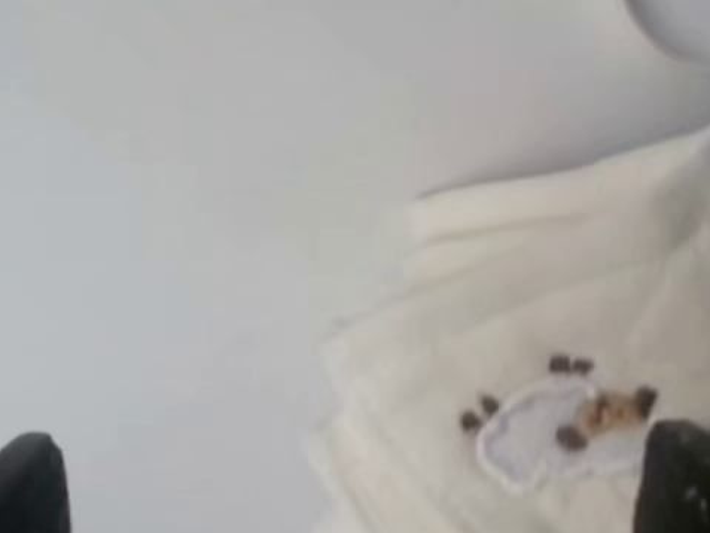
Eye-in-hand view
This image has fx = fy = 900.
(1) I need the actual distance from the cream off-white towel at x=533, y=325 to the surface at x=527, y=395, not the on-screen one. Answer in cm.
Solution: 2.4 cm
(2) Estimate how far from the lens the surface at x=675, y=495 is. Answer in cm.
Solution: 10.2 cm
(3) What's the depth to the surface at x=527, y=395, in cm?
Solution: 31.5 cm
(4) In the actual world, the surface at x=106, y=304 is how far from the surface at x=404, y=8, in cm?
Solution: 14.3 cm
(5) Does the surface at x=106, y=304 sit beyond the 20 cm mark from the camera? Answer yes or no.
Solution: yes
(6) I want to know how far the cream off-white towel at x=533, y=325 is from the camera. Answer in cm.
Solution: 31.2 cm
(7) How far off is the surface at x=404, y=8 from whoever took this picture, in cm?
Solution: 29.7 cm
(8) Can you measure the surface at x=675, y=495 to the surface at x=322, y=362, in cm?
Solution: 21.9 cm
